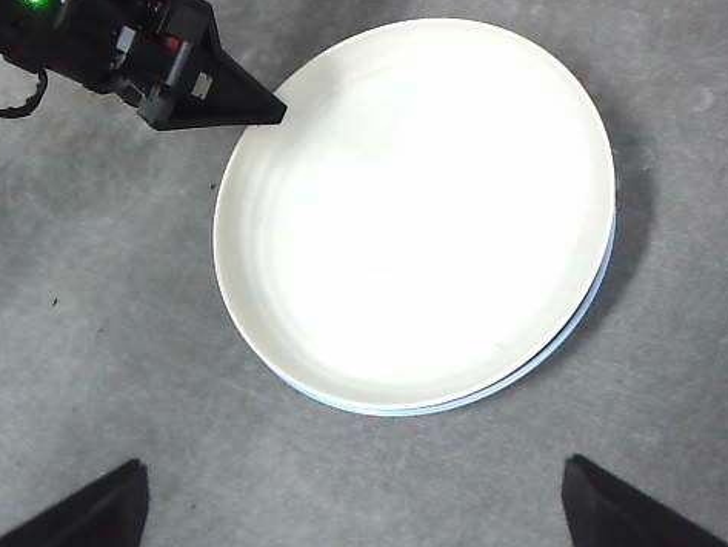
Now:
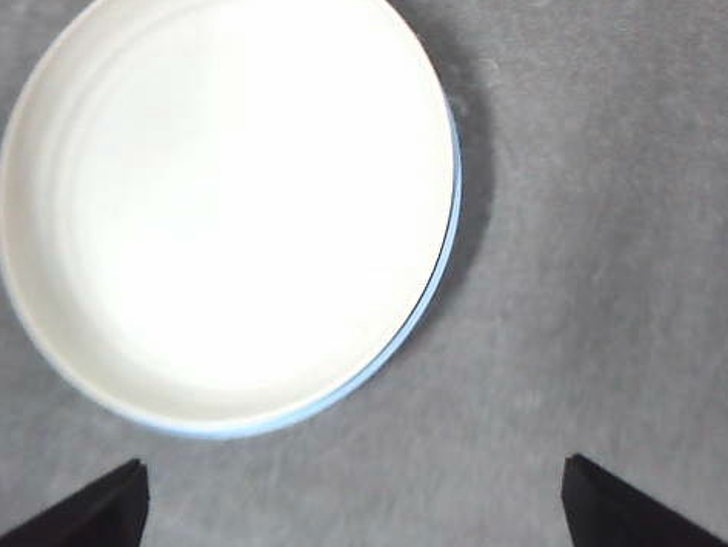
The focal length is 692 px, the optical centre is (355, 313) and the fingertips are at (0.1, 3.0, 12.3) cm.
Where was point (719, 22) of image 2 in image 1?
out of view
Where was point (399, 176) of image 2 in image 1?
[555, 228]
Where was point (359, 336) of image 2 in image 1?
[497, 352]
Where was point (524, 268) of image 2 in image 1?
[657, 324]
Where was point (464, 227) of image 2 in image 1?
[608, 280]
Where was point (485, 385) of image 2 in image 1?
[607, 418]
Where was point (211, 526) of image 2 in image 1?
[338, 497]
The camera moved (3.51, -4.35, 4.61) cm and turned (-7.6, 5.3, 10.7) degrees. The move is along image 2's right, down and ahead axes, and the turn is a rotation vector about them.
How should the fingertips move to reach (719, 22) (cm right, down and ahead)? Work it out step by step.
Match in image 1: out of view, so can't triangulate
Depth ≈ 28.3 cm
Right of the camera = (x − centre x) × depth ÷ focal length = (719 − 355) × 28.3 ÷ 692 = 14.9 cm
Down from the camera = (y − centre y) × depth ÷ focal length = (22 − 313) × 28.3 ÷ 692 = -11.9 cm
Offset = (right, down, depth) − fingertips = (14.9, -11.9, 28.3) − (0.1, 3.0, 12.3) = (14.8, -14.9, 16.0) cm
Is that point where the fingertips would close? no
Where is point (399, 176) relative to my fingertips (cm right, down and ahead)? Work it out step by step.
Match in image 1: (555, 228)
Lens distortion: small
Without the rotation = (555, 228) rotated by (7.6, -5.3, -10.7) degrees = (464, 106)
Parallax in y = 106 − 176 = -70 px
Pixels from centre = 106 − 313 = -207 px
Depth = (focal length × move down − pixels from centre × move ahead) ÷ parallax = (692 × (-4.35) − (-207) × 4.61) ÷ (-70) = (-3010.2 − (-954.27)) ÷ (-70) = -2055.93 ÷ (-70) = 29.4 cm
Right of the camera = (x − centre x) × depth ÷ focal length = (399 − 355) × 29.4 ÷ 692 = 1.9 cm
Down from the camera = (y − centre y) × depth ÷ focal length = (176 − 313) × 29.4 ÷ 692 = -5.8 cm
Offset = (right, down, depth) − fingertips = (1.9, -5.8, 29.4) − (0.1, 3.0, 12.3) = (1.8, -8.8, 17.1) cm
Is that point where the fingertips would close? no
